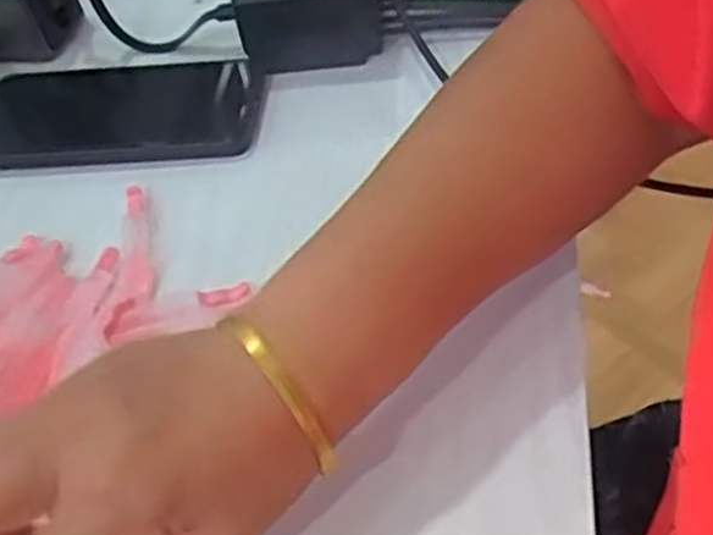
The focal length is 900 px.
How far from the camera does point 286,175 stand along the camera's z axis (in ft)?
1.56

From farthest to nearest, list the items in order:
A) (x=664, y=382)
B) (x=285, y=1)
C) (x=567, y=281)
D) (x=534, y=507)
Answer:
1. (x=664, y=382)
2. (x=285, y=1)
3. (x=567, y=281)
4. (x=534, y=507)

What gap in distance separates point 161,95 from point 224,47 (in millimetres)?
50

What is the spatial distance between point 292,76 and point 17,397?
0.24 m

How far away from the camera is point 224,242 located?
0.45 metres

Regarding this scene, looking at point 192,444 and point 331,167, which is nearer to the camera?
point 192,444

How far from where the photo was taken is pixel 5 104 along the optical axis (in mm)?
556

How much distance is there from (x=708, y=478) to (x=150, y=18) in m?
0.45

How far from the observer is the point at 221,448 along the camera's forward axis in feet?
0.90

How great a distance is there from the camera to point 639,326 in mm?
1230

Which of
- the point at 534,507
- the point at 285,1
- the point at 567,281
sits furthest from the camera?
the point at 285,1

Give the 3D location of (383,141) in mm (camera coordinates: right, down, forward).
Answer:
(15, -69, 487)

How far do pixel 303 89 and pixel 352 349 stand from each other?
24.6 cm

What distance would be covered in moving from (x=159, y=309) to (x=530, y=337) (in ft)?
0.53

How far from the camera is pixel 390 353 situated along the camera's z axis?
312 millimetres

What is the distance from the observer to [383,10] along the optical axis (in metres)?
0.54

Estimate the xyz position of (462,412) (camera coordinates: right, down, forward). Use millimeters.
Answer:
(43, 58, 357)

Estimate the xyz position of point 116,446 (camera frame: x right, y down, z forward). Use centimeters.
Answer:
(-7.2, 5.4, 27.7)

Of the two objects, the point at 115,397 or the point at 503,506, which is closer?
the point at 115,397

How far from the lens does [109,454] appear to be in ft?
0.90

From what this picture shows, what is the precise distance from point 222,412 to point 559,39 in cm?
18.4

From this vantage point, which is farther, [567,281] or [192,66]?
[192,66]

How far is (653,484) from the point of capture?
47.5 centimetres
